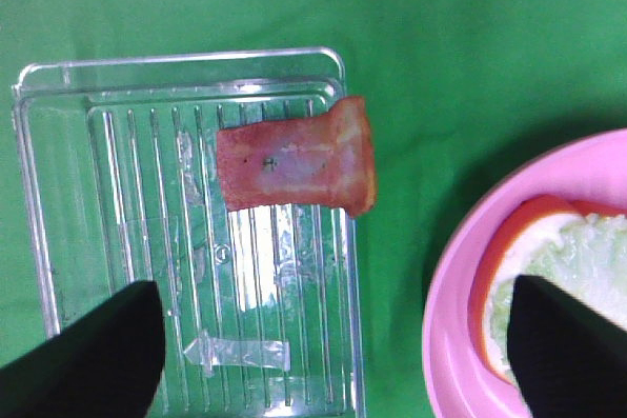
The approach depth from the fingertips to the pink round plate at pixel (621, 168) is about 0.132 metres.
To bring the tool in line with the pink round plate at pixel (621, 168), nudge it right.
